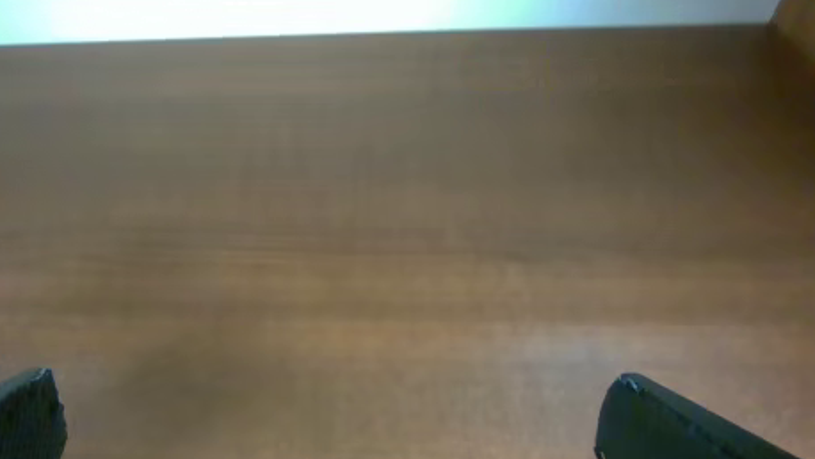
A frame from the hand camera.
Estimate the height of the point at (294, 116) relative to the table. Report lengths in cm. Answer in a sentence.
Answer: It's 0.0 cm up.
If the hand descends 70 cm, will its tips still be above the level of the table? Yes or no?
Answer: no
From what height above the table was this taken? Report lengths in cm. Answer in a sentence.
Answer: The camera is at 41.0 cm.
